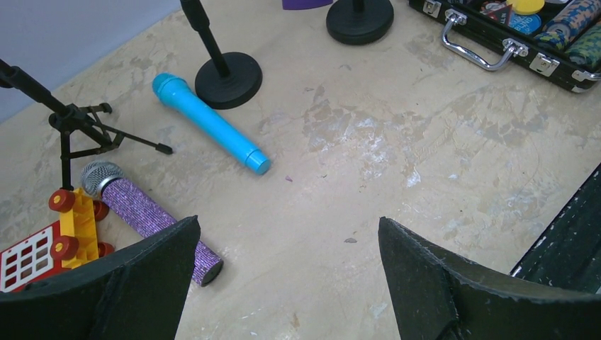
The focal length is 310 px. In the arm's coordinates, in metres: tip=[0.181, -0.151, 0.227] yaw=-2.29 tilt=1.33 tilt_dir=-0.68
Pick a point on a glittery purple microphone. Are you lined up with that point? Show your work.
Glittery purple microphone: pixel (105, 183)
Where the gripper would land if it went straight down: (327, 284)
Gap right in the image ≈ -0.278 m
Gap up in the image ≈ 0.120 m
Image right, in the arm's axes = (cos(yaw), sin(yaw)) = (cos(-2.29), sin(-2.29)) = (-0.659, -0.752)
Image up, in the arm's axes = (-sin(yaw), cos(yaw)) = (0.752, -0.659)
Move = gap right · image right + gap up · image up = -0.278 · (-0.659, -0.752) + 0.120 · (0.752, -0.659) = (0.273, 0.130) m
Target = tip + move = (0.181, -0.151) + (0.273, 0.130) = (0.454, -0.021) m
Distance to move = √(0.273² + 0.130²) = 0.302 m
Lined up (within 0.02 m)? 0.302 ≥ 0.02, so no
